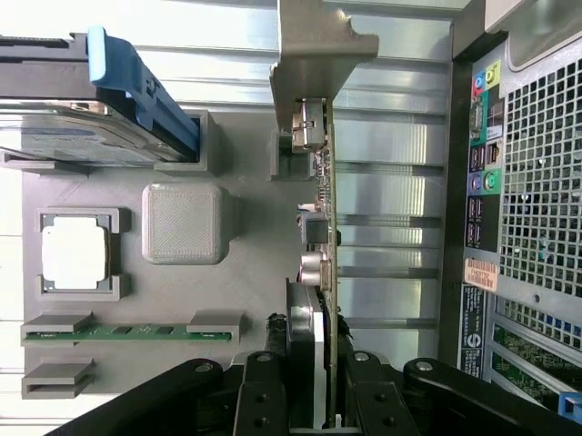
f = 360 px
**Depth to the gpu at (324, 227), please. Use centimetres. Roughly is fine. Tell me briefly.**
The estimated depth of the gpu at (324, 227) from the camera is 13 centimetres.

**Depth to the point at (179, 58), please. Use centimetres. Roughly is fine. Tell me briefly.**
The estimated depth of the point at (179, 58) from the camera is 26 centimetres.

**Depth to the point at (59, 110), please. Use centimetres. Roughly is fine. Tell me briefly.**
The estimated depth of the point at (59, 110) from the camera is 12 centimetres.

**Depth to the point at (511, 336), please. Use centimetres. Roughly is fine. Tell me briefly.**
The estimated depth of the point at (511, 336) from the camera is 22 centimetres.

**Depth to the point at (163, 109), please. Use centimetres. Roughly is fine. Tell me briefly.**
The estimated depth of the point at (163, 109) from the camera is 15 centimetres.

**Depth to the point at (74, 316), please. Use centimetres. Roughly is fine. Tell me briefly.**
The estimated depth of the point at (74, 316) from the camera is 25 centimetres.

